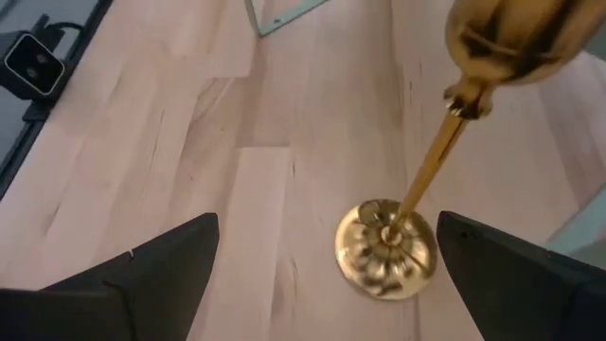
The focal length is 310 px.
- If the gripper were to line up with the candle stick holder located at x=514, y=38, would it shift left or right?
- right
- How far away does the candle stick holder sit from the point where this was shot?
- 4.9 cm
- In the camera's picture, would you move the gripper up or down to point at the candle stick holder?
- up
